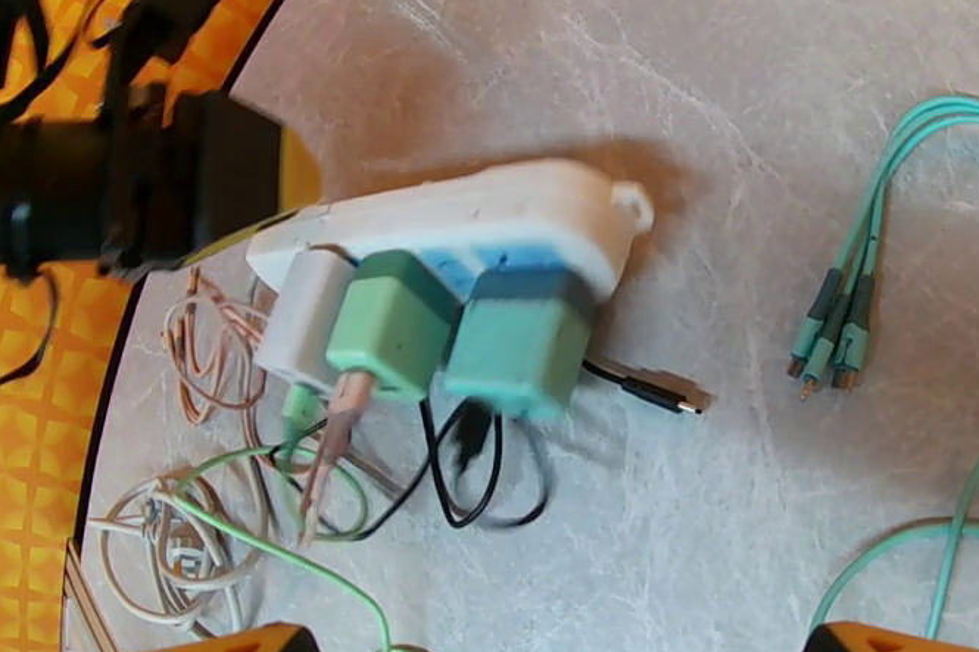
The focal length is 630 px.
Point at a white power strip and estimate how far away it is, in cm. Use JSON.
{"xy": [467, 208], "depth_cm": 20.8}
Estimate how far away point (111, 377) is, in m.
0.479
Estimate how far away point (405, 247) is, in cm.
22.2
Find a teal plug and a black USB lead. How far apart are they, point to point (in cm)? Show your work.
Teal plug: pixel (518, 333), depth ≈ 20.2 cm
Black USB lead: pixel (658, 392), depth ≈ 21.0 cm
Offset across the image ≈ 5.1 cm
Depth offset = 21.0 - 20.2 = 0.8 cm
Straight-line distance = sqrt(offset across the image^2 + depth offset^2) = sqrt(5.1^2 + 0.8^2) = 5.2 cm
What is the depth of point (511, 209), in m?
0.200
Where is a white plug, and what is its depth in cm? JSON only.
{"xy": [305, 318], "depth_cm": 22.8}
